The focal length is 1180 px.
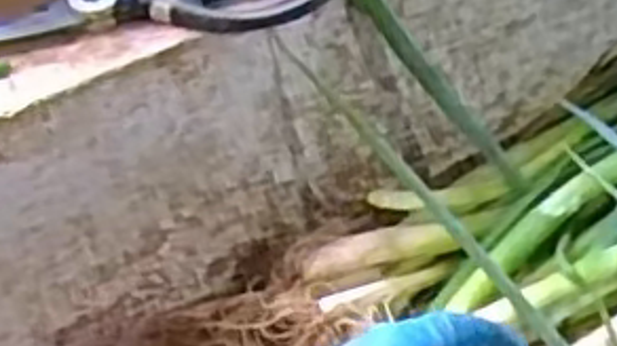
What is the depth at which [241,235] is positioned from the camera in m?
0.654

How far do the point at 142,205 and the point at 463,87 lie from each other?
8.11 inches

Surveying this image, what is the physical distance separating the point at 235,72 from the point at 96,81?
76mm

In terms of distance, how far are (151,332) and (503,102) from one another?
0.255 m

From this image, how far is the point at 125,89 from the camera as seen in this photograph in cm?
55.2

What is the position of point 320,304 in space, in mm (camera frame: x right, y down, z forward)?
(6, 68, 605)

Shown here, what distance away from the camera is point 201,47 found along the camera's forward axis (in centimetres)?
56.6

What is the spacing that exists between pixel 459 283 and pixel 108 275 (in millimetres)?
187

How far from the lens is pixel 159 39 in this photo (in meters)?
0.557

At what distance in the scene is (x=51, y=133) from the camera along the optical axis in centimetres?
54.1

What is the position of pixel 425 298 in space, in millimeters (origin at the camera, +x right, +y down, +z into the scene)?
(65, 70, 650)

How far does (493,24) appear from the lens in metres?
0.672

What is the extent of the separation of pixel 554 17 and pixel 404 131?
11.4cm

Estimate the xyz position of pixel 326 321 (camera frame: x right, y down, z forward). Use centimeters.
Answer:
(0.9, 7.6, 60.2)

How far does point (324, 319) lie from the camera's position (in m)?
0.602

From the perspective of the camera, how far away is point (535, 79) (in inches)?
28.45

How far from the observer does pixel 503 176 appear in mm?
662
